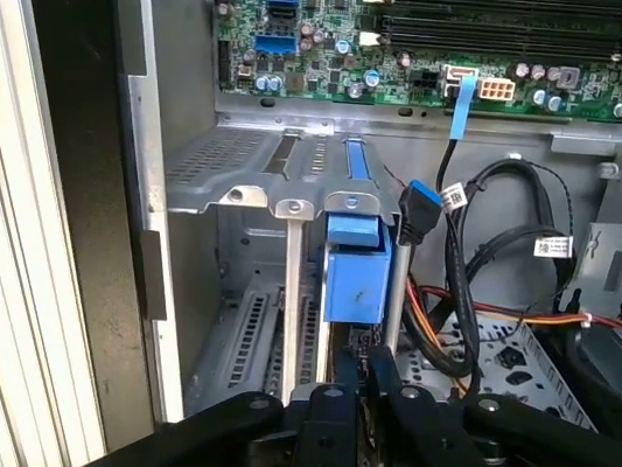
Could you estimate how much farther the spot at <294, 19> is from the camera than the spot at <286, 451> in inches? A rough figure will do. 6
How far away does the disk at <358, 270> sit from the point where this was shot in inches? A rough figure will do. 6
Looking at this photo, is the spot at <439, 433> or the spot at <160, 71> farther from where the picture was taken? spot at <160, 71>
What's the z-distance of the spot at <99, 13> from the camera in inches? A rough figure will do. 5
